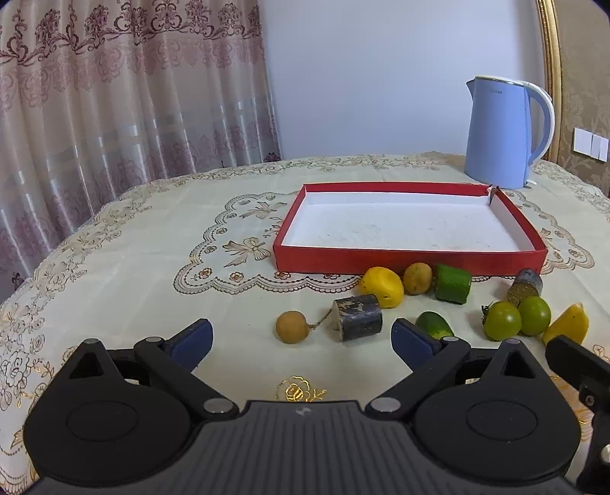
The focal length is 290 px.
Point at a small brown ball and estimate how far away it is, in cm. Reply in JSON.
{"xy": [291, 325], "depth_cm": 22.2}
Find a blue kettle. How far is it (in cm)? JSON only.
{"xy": [500, 155], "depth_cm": 45.2}
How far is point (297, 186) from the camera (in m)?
0.540
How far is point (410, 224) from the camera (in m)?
0.373
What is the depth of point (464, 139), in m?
1.101
